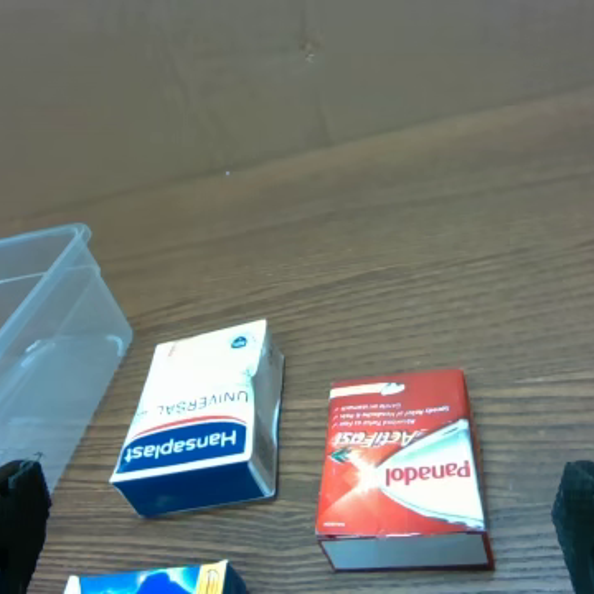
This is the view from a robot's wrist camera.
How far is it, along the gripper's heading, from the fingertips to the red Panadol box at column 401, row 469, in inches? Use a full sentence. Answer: The forward distance from the fingertips along the gripper's axis to the red Panadol box at column 401, row 469 is 4.3 in.
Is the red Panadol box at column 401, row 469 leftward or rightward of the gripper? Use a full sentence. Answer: Horizontally, the red Panadol box at column 401, row 469 is offset from the gripper to the right.
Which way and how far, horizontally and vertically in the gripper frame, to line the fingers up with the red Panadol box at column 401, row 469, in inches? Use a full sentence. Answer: To line the gripper up with the red Panadol box at column 401, row 469 in its own frame, it should move 1.8 in to the right and 3.7 in down.
